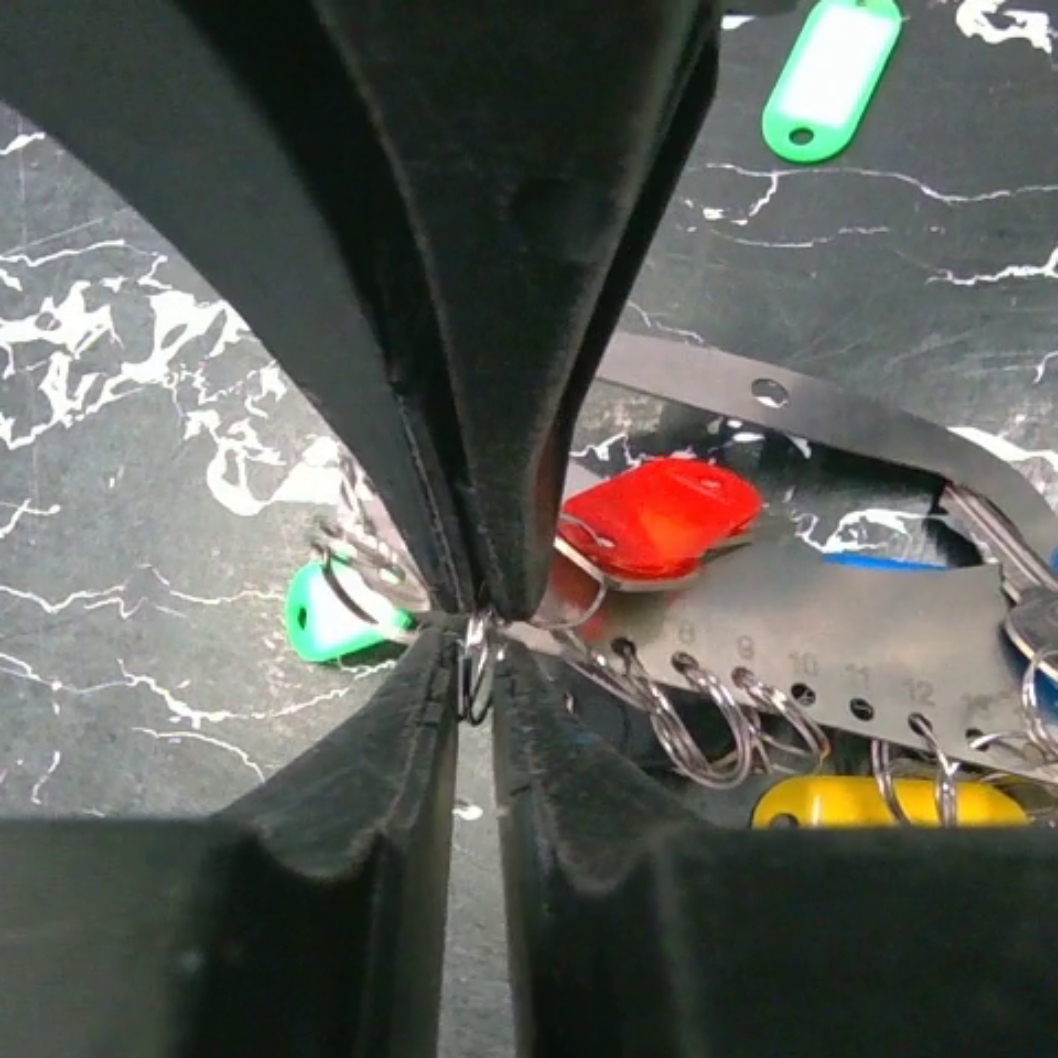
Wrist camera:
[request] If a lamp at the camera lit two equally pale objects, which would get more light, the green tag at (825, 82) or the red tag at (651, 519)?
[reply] the red tag
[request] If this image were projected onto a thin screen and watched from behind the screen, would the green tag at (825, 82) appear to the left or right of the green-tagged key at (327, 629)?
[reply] left
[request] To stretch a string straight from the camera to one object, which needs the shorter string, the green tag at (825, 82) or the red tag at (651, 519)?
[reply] the red tag
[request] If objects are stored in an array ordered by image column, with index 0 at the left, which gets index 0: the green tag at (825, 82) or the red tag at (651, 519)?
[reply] the red tag
